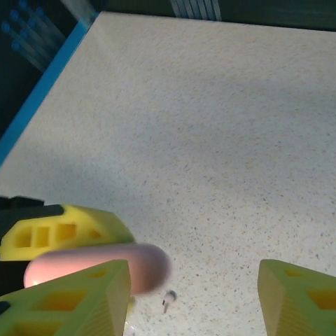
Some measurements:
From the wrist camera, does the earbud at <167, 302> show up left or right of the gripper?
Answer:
Left
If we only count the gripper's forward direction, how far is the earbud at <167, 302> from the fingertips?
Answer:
22.7 centimetres
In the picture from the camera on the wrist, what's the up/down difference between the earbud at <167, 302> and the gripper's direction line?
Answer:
Down: 30.5 centimetres
